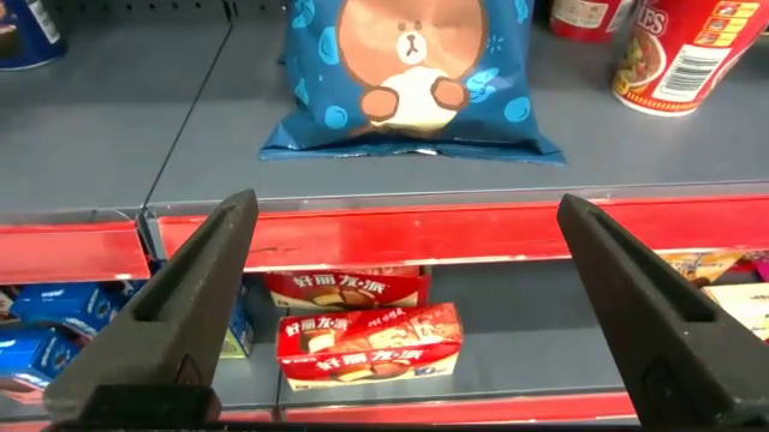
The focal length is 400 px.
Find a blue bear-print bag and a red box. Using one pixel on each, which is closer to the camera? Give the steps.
Blue bear-print bag: at (406, 66), depth ≈ 23.3 cm
Red box: at (364, 347), depth ≈ 49.3 cm
Comparison: 23.3 < 49.3
Closer to the camera: blue bear-print bag
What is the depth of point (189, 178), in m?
0.263
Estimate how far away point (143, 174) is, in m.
0.267
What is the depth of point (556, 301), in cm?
66.3
